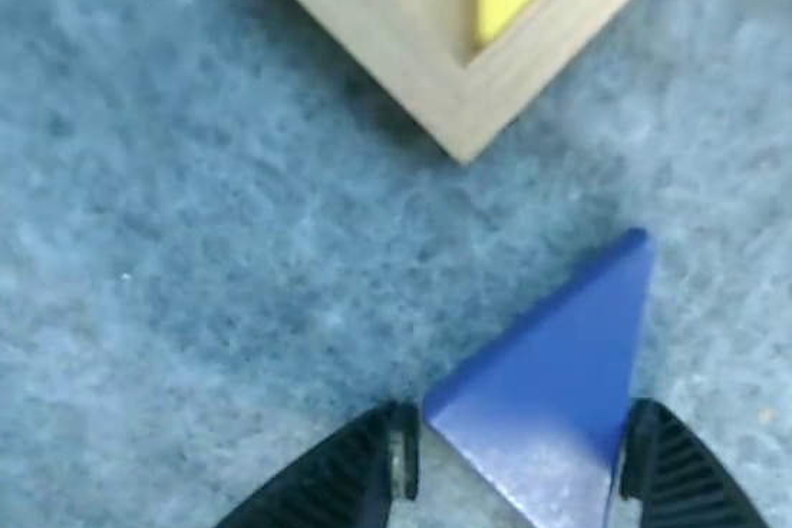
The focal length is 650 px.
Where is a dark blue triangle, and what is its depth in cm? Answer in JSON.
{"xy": [554, 382], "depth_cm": 10.5}
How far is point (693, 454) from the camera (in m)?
0.102
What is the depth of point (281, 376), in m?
0.113
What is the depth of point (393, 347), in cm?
11.3
